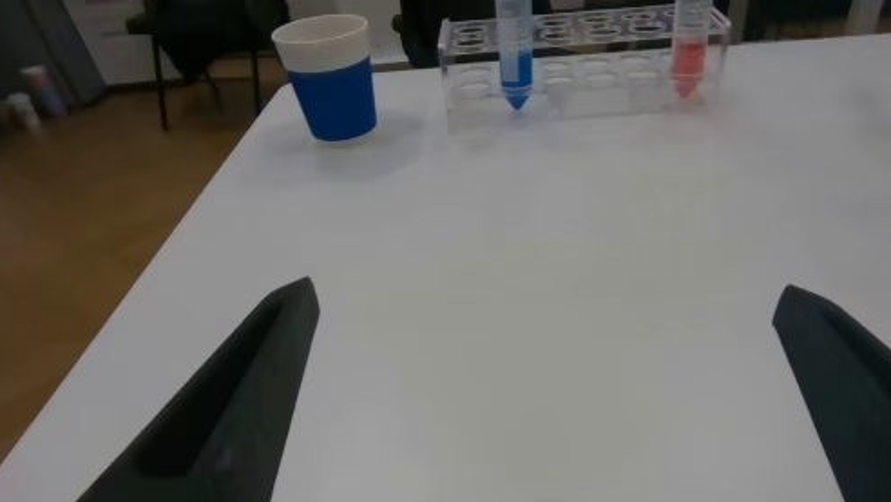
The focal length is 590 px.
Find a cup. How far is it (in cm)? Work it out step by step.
Location: (321, 42)
Edges: (291, 83), (372, 74)
Apparent size = sqrt((372 - 291)**2 + (83 - 74)**2) = 81 px
Real size ~ 6.5 cm
Depth = focal length * real size / apparent size = 590 * 6.5 / 81 = 47.3 cm
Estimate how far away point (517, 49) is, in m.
0.475
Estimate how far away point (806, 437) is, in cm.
26.1
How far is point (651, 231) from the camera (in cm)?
38.3
